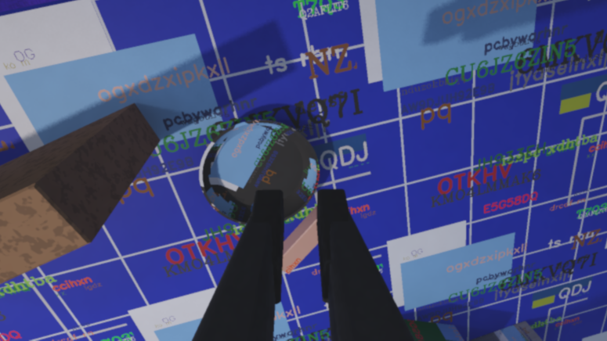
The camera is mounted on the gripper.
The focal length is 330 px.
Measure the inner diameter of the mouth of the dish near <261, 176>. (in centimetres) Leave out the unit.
7.6

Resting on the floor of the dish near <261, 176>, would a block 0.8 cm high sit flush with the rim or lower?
Yep.

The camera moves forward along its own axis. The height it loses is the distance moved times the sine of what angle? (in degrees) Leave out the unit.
62

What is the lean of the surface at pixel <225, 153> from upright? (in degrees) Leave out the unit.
90

